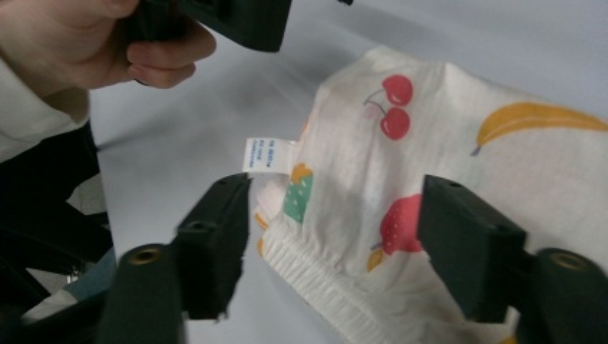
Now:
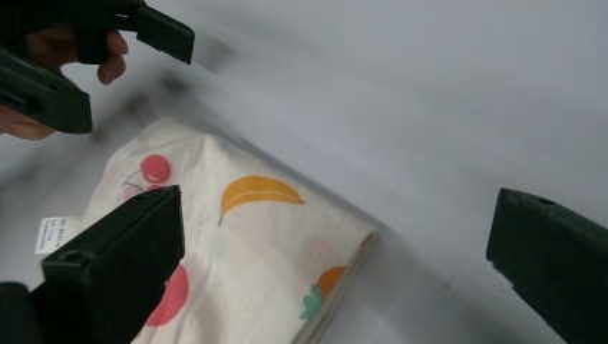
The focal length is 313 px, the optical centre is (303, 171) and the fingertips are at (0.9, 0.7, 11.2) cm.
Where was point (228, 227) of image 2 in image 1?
[495, 155]
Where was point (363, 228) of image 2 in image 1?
out of view
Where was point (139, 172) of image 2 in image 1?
[383, 91]
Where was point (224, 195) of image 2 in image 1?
[486, 122]
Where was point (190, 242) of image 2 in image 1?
[424, 174]
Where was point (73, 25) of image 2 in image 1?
out of view
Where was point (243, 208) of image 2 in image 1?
[521, 135]
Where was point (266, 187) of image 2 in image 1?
[551, 113]
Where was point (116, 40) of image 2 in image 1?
out of view
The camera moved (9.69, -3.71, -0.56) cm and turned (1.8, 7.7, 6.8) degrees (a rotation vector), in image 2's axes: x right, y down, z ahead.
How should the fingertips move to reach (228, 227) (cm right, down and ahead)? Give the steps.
Match in image 1: (495, 155)
Lens distortion: small
Without the rotation = (495, 155) rotated by (-1.8, -7.7, -6.8) degrees = (439, 147)
Disparity in x = 439 - 228 = 211 px
Pixels from centre = 439 - 303 = 136 px
Depth = (focal length * move right - pixels from centre * move ahead) / disparity = (313 * 9.69 - 136 * (-0.56)) / 211 = (3032.97 - (-76.16)) / 211 = 3109.13 / 211 = 14.7 cm
Right of the camera = (x - centre x) * depth / focal length = (228 - 303) * 14.7 / 313 = -3.5 cm
Down from the camera = (y - centre y) * depth / focal length = (227 - 171) * 14.7 / 313 = 2.6 cm
Offset = (right, down, depth) - fingertips = (-3.5, 2.6, 14.7) - (0.9, 0.7, 11.2) = (-4.4, 1.9, 3.5) cm
If I closed now, would that point be between the fingertips? no
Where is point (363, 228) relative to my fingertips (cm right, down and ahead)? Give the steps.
Match in image 1: out of view, so can't triangulate
Depth by eye ~ 12.6 cm
Right of the camera = (x - centre x) * depth / focal length = (363 - 303) * 12.6 / 313 = 2.4 cm
Down from the camera = (y - centre y) * depth / focal length = (228 - 171) * 12.6 / 313 = 2.3 cm
Offset = (right, down, depth) - fingertips = (2.4, 2.3, 12.6) - (0.9, 0.7, 11.2) = (1.5, 1.6, 1.4) cm
If I closed now, would that point be between the fingertips? no
